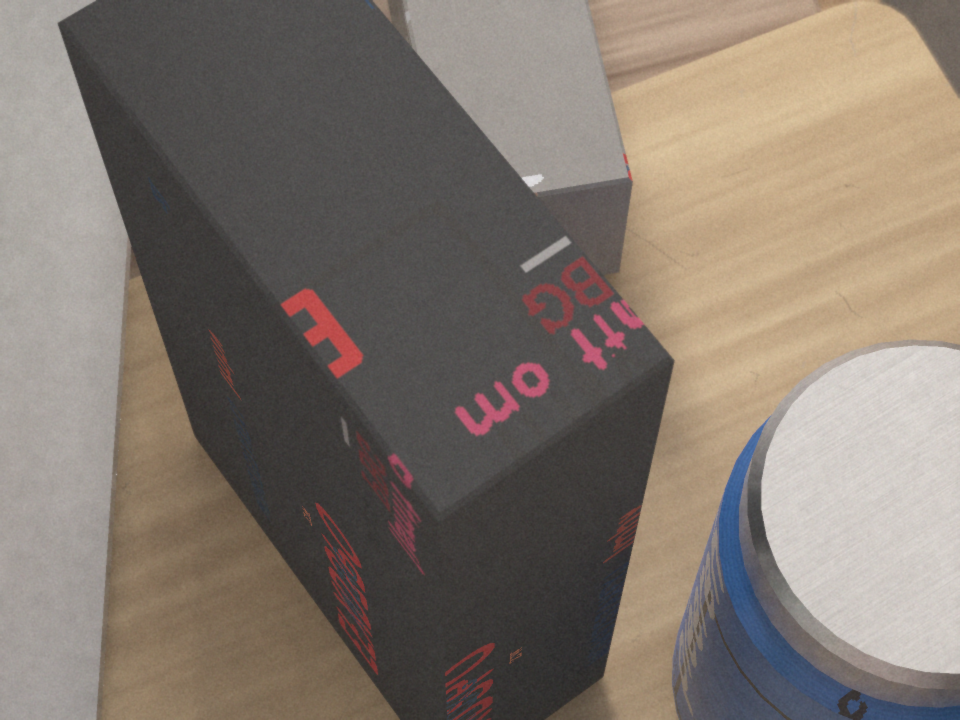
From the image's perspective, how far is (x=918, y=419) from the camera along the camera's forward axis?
1.089 ft

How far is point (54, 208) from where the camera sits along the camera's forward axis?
468 millimetres

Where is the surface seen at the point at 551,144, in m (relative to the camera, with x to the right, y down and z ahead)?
(0.015, -0.045, 0.431)

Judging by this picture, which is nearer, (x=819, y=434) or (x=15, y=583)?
(x=819, y=434)

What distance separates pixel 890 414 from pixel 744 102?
0.557 feet

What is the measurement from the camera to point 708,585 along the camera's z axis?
0.359 metres

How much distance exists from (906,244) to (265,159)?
222 millimetres

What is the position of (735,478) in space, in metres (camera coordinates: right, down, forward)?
(0.043, 0.020, 0.348)

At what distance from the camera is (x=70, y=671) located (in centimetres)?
42.5

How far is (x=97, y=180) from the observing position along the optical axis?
0.471 m

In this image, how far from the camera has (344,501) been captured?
12.84 inches

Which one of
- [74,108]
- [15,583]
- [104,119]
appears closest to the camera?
[104,119]

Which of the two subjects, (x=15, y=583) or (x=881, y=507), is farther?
(x=15, y=583)

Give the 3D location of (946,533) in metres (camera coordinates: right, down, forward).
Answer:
(0.073, 0.027, 0.324)

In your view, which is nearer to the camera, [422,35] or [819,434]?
[819,434]

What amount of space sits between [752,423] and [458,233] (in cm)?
18.2

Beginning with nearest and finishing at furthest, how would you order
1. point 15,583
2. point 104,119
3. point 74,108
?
point 104,119 < point 15,583 < point 74,108

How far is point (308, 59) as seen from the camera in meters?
0.298

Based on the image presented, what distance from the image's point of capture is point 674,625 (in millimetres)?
435

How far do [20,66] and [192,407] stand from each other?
0.110 m

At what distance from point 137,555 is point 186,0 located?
0.171 metres

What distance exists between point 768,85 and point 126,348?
0.163 meters

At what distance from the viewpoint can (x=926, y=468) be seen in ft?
1.078
